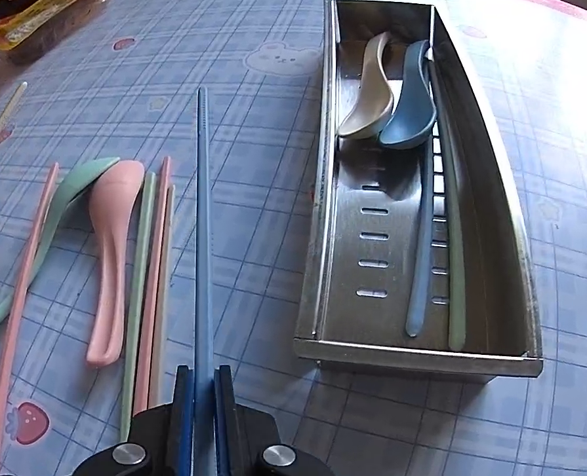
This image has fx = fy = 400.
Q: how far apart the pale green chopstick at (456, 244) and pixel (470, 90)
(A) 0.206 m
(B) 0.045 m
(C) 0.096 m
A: (C) 0.096 m
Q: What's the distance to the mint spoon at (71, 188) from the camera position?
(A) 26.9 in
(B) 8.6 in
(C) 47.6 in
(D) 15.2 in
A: (B) 8.6 in
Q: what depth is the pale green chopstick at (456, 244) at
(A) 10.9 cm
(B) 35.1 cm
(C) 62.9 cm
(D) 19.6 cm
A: (D) 19.6 cm
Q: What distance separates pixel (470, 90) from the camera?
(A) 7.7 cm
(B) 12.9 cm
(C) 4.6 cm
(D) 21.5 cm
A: (D) 21.5 cm
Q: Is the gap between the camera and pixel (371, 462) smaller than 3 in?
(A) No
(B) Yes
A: (A) No
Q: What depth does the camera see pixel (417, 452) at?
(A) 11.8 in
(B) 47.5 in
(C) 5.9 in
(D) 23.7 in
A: (C) 5.9 in
